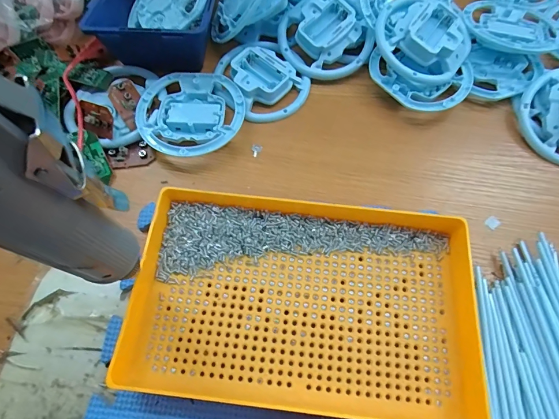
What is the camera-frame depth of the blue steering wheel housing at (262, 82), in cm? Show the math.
Edge pixels: (240, 45), (288, 116)
Actual size across the view ≈ 9.3 cm
Size in pixels = sqrt((288 - 240)^2 + (116 - 45)^2) = 86 px
Focal length ≈ 350 px
Distance = focal length * actual size / size in pixels = 350 * 9.3 / 86 = 37.8 cm
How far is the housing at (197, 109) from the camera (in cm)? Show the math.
Edge pixels: (135, 114), (245, 114)
Actual size across the view ≈ 11.2 cm
Size in pixels = 245 - 135 = 110 px
Distance = focal length * actual size / size in pixels = 350 * 11.2 / 110 = 35.6 cm
